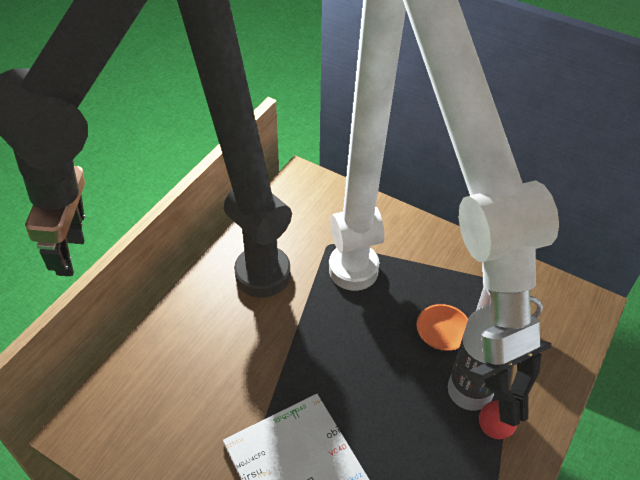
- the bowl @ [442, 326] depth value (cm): 126.2
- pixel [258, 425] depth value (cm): 112.6
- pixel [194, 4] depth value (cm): 82.4
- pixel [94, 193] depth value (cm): 229.9
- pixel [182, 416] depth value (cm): 115.1
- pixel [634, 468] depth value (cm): 172.3
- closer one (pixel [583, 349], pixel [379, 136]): pixel [379, 136]
